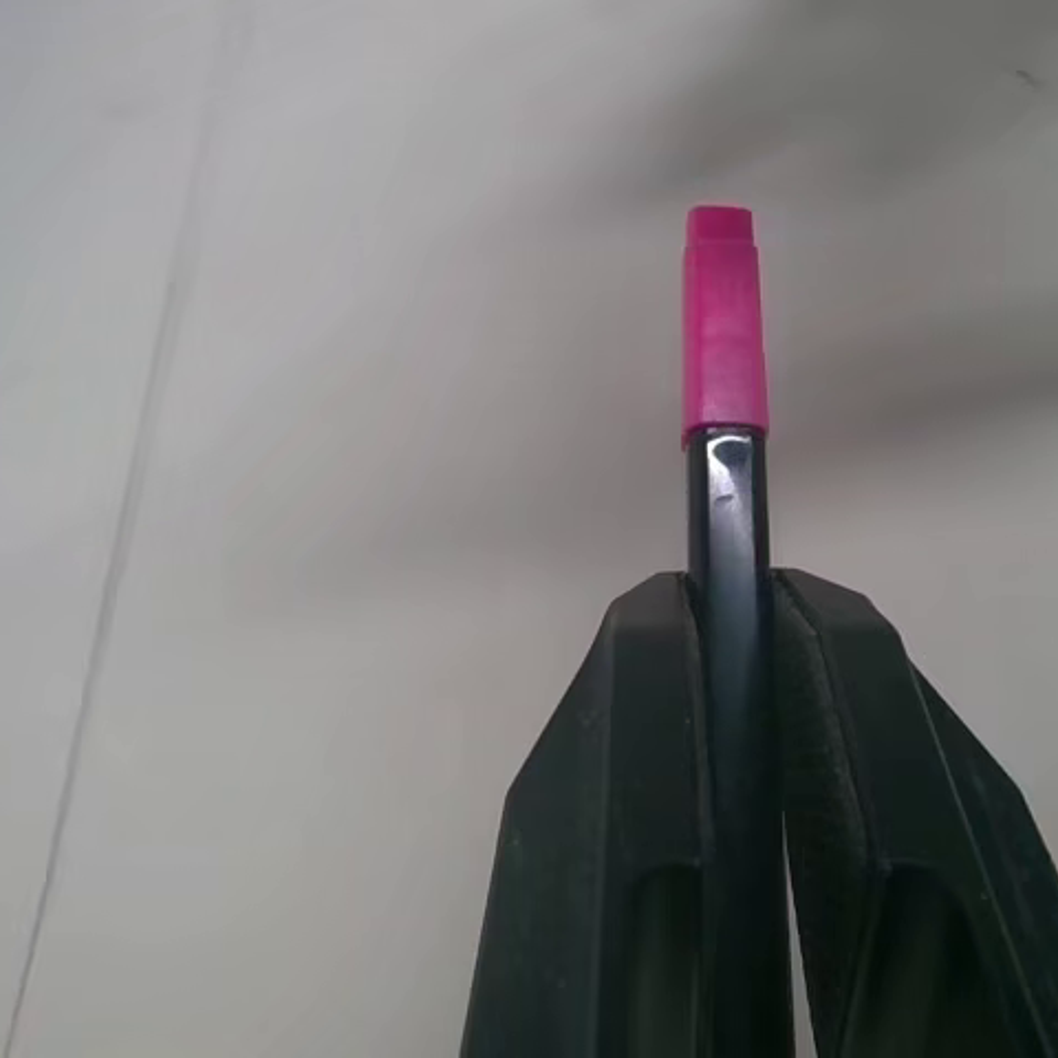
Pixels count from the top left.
Question: Drag the tiny bright pink plastic cap at (719, 322) horizontally toward the nearest side edge of the frame. Which of its sides is at the back, left or right?
Answer: Left

Question: Could the gripper sweep through the whole right half of the photo and hit the tiny bright pink plastic cap at (719, 322)?
Answer: Yes

